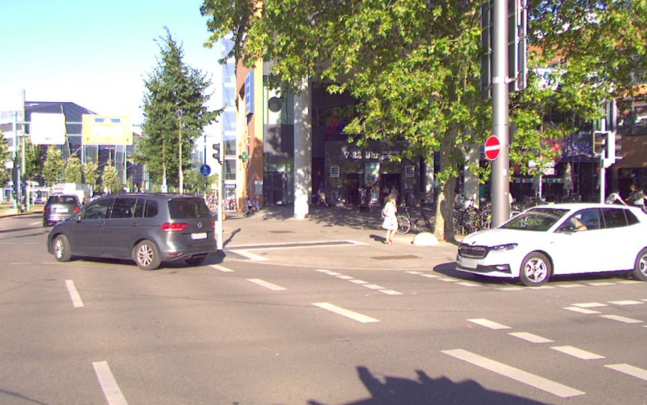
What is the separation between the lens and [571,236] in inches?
444

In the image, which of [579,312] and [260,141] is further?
[260,141]

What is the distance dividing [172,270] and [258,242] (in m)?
6.80

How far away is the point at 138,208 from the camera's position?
1281 centimetres

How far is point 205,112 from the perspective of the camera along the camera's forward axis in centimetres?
2465

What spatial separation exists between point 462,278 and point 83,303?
22.3 feet

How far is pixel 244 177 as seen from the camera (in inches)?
2084

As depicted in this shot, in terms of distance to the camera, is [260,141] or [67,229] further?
[260,141]

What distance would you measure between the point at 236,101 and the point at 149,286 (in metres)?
53.1

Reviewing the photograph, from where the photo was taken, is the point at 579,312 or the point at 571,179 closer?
the point at 579,312

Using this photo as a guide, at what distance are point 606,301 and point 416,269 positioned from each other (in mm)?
4643

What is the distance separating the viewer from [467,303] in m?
8.61

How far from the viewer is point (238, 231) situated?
75.6 ft

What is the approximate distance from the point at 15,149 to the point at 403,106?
35.4 meters

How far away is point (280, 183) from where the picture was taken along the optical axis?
52.8 m

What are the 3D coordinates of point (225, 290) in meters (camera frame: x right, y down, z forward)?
(-1.55, 1.33, 9.34)

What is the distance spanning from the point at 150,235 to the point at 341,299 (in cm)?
570

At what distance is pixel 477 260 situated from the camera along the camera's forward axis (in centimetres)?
1162

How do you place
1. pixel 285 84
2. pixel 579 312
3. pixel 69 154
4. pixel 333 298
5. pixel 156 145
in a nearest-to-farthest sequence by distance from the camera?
1. pixel 579 312
2. pixel 333 298
3. pixel 285 84
4. pixel 156 145
5. pixel 69 154

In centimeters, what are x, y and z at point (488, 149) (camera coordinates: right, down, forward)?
(410, -128, 1548)

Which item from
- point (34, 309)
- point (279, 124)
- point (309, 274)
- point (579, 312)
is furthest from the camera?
point (279, 124)

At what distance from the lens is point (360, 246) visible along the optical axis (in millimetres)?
17690

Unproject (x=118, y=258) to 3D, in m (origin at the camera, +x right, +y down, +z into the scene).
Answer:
(-4.90, 1.29, 14.07)
